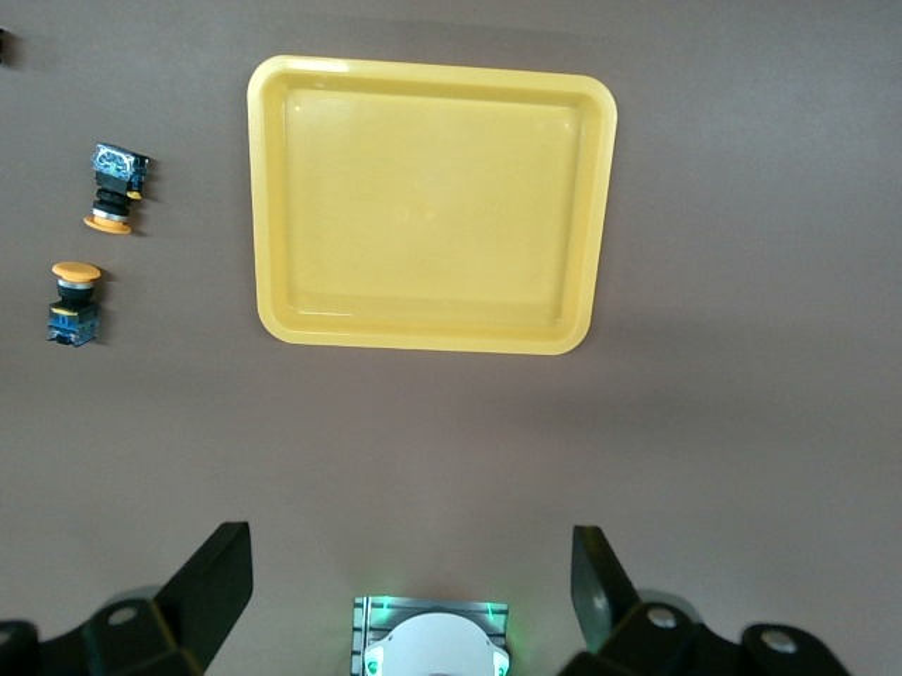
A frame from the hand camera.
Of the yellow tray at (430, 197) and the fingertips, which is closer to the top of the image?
the yellow tray at (430, 197)
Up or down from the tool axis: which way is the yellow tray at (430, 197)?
up
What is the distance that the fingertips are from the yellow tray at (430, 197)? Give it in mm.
424
